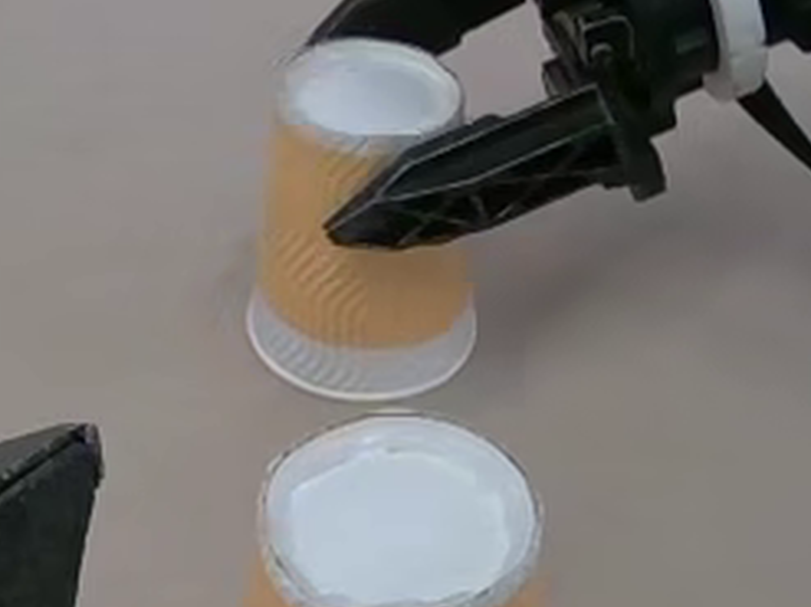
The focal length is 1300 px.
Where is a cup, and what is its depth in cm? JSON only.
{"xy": [349, 323], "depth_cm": 36.3}
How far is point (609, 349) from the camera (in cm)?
39.6
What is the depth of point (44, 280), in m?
0.405
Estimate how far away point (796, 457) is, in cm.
36.8
